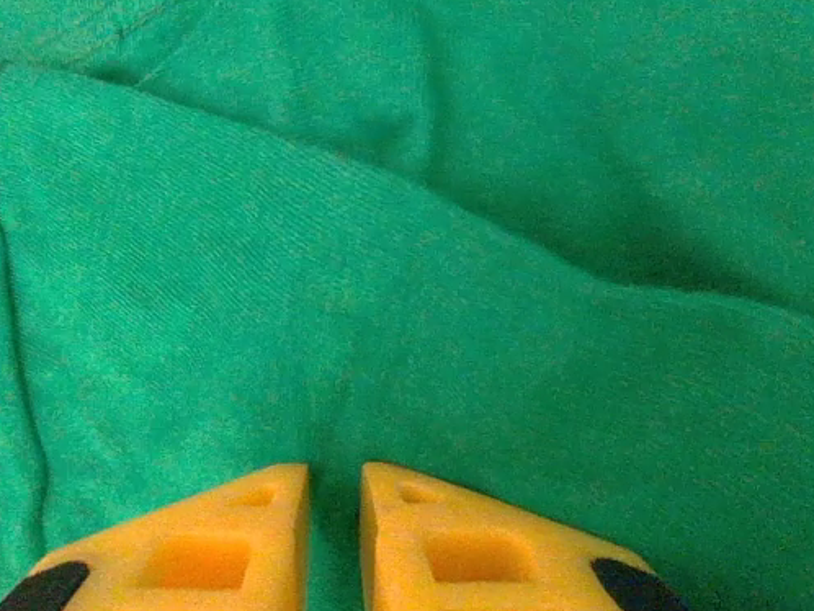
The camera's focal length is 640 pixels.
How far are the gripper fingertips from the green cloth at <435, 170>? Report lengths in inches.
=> Roughly 1.9 in.
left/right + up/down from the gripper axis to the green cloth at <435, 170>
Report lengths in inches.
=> Right 0.6 in, then up 1.7 in.
